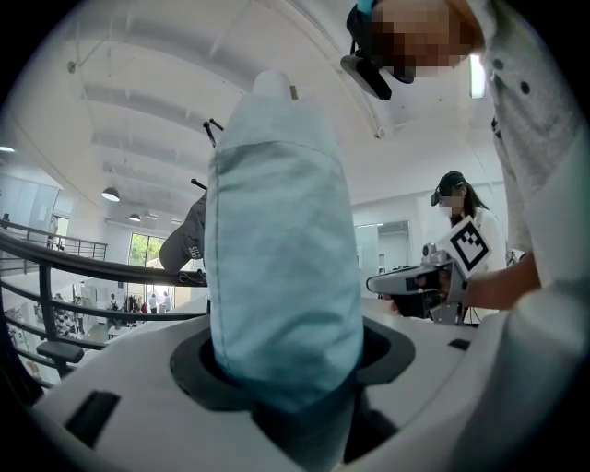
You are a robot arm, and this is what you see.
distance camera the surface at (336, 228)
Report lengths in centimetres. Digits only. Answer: 6.6
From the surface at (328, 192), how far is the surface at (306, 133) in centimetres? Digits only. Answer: 3.7
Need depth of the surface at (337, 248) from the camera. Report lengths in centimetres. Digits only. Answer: 6.5
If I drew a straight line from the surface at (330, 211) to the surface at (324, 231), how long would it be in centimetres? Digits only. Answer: 1.1
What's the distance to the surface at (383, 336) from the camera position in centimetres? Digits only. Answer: 5.5
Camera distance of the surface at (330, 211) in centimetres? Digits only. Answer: 6.5
